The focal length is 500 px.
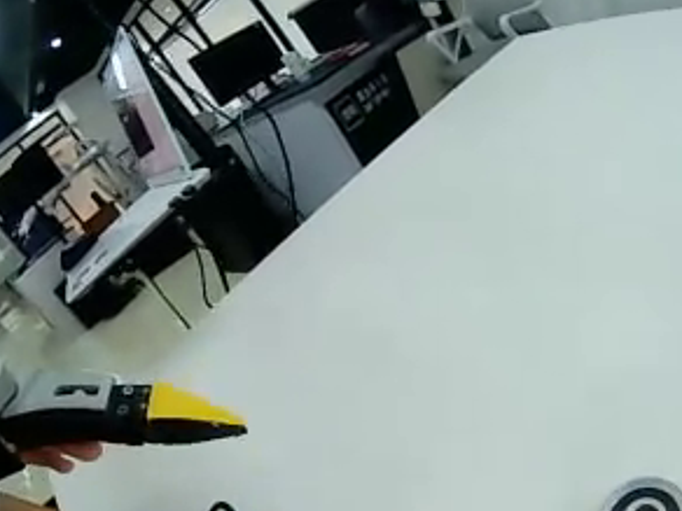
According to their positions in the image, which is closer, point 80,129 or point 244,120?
point 244,120

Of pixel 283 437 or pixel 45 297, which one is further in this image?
pixel 45 297

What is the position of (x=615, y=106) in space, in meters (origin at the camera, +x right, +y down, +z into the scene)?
(0.317, -0.180, 0.486)

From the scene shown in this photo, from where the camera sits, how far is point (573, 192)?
39.0cm

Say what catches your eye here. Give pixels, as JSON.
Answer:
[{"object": "rubber ring", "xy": [225, 509]}]

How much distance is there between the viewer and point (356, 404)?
0.31 m

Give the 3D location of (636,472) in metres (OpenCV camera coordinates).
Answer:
(0.138, 0.086, 0.179)

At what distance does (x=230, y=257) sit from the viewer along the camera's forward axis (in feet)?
8.49

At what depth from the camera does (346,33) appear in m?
2.93

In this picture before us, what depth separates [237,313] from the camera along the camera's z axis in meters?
0.52

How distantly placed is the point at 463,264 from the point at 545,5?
2.03m

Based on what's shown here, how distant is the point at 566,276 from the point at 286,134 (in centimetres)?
200.7

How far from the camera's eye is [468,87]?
0.81 meters

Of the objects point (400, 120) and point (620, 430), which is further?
point (400, 120)

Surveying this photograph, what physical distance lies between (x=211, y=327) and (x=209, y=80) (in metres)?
2.18

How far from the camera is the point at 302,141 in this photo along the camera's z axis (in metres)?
2.17

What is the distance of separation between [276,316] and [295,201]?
200.8 centimetres

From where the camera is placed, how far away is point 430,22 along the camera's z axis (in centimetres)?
220.9
